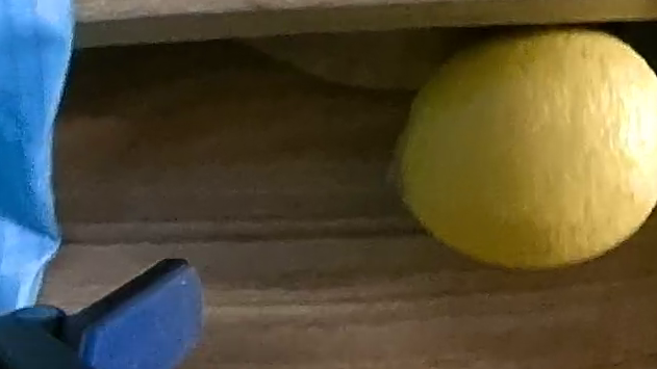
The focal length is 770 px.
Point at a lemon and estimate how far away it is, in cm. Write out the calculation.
Position in the image: (534, 150)
Opposite edges: (533, 32), (533, 267)
Apparent span = 267 − 32 = 235 px
True span ≈ 5.1 cm
Depth = focal length × true span / apparent span = 770 × 5.1 / 235 = 16.7 cm
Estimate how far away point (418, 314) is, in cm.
18.7
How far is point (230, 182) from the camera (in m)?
0.198
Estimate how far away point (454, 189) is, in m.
0.160
